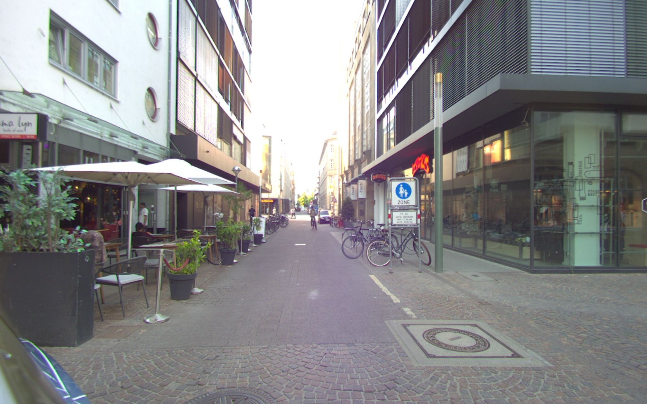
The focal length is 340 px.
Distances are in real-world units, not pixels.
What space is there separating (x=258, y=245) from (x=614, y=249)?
38.5 feet

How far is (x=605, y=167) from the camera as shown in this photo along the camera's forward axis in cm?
785

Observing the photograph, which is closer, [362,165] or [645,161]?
[645,161]

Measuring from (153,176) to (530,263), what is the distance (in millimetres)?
8767

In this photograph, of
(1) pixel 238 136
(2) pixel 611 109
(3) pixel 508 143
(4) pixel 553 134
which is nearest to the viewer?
(2) pixel 611 109

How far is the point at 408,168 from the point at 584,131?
493 inches

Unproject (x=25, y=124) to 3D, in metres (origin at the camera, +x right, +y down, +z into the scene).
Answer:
(-5.38, -1.36, 6.16)

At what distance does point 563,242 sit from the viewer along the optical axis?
8004 millimetres

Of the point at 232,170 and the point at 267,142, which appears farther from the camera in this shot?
the point at 267,142

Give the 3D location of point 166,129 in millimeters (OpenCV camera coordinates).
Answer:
(-6595, -3019, 14612)

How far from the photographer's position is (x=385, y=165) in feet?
62.3

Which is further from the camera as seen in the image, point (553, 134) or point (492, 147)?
point (492, 147)

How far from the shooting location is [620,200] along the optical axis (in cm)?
771

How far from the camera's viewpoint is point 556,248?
795cm

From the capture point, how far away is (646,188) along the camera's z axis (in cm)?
1509

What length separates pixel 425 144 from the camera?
12854 mm

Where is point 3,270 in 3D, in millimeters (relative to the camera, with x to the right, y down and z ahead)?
(-3706, 803, 3962)

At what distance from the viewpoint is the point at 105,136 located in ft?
33.5

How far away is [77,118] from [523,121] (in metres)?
12.0

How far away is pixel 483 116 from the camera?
9069 mm

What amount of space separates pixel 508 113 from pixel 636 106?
2659 mm

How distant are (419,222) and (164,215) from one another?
439 inches

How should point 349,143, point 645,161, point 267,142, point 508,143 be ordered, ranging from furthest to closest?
point 267,142
point 349,143
point 645,161
point 508,143
